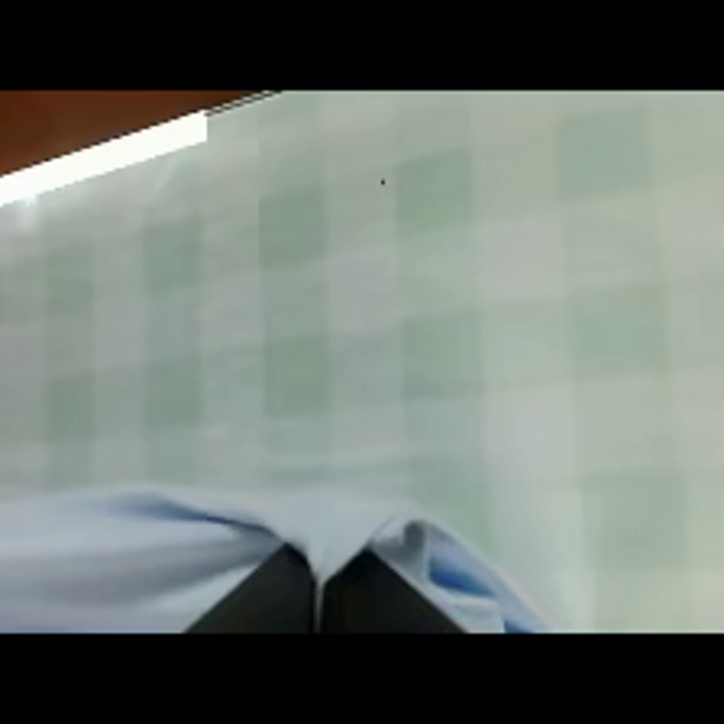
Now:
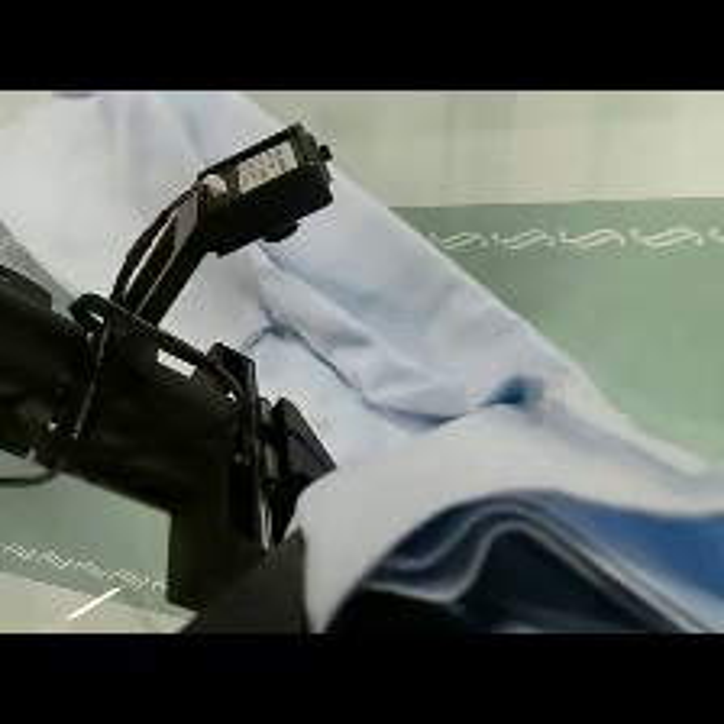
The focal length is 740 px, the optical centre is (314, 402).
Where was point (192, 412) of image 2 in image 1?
out of view
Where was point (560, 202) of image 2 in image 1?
out of view
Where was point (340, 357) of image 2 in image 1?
out of view
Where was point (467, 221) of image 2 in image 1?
out of view
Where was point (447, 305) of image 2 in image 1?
out of view
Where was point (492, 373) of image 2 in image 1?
out of view
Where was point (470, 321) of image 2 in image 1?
out of view
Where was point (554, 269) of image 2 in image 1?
out of view
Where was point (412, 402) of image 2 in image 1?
out of view
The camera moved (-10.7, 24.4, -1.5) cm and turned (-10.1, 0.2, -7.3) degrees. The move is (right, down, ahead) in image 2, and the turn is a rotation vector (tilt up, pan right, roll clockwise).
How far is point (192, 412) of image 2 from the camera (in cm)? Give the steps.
Match in image 1: out of view, so can't triangulate
Depth by eye: about 30.3 cm
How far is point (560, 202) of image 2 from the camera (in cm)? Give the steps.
Match in image 1: out of view, so can't triangulate
Depth by eye: about 40.6 cm
